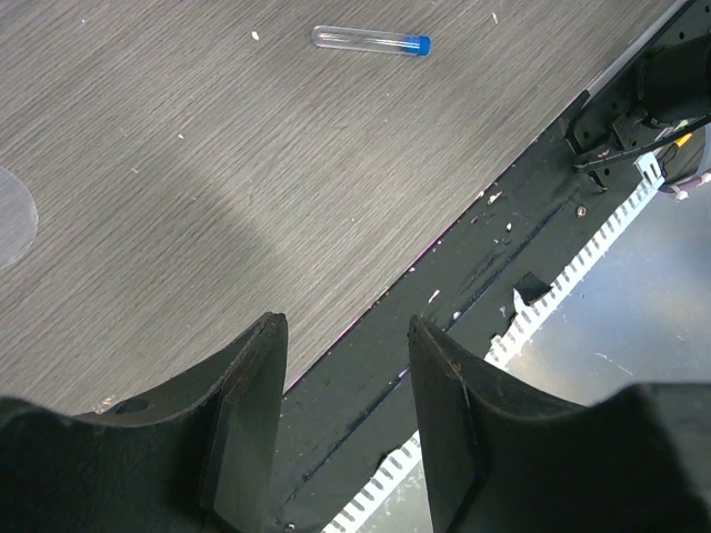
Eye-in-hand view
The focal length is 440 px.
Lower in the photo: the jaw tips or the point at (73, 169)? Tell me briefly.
In the photo, the jaw tips appear lower than the point at (73, 169).
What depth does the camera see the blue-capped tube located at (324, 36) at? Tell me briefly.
The blue-capped tube located at (324, 36) sits about 29.0 centimeters away.
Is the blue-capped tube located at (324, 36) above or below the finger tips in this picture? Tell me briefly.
In the picture, the blue-capped tube located at (324, 36) is above the finger tips.
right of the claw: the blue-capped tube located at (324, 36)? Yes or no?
no
